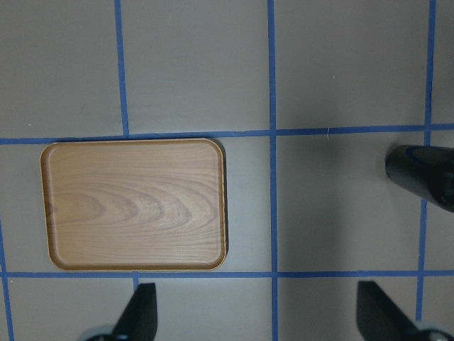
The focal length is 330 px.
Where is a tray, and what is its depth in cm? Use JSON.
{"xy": [131, 205], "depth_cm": 55.6}
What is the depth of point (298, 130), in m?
0.53
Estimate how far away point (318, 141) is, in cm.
52.7
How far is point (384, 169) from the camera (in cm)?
52.6
